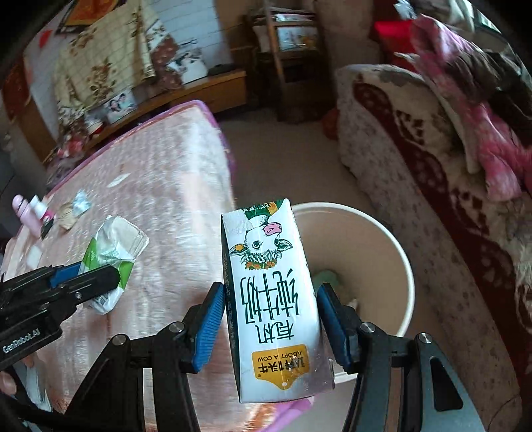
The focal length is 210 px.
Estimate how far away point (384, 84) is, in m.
0.374
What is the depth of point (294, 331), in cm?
8.7
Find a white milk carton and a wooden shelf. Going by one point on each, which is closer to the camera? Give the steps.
White milk carton: at (269, 299), depth ≈ 9.6 cm
Wooden shelf: at (292, 59), depth ≈ 93.0 cm
Depths: 9.6 < 93.0
Closer to the camera: white milk carton
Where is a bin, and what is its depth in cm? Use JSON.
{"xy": [365, 252], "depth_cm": 32.7}
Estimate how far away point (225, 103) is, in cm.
119.5
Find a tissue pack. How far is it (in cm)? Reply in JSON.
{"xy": [111, 252], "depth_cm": 11.2}
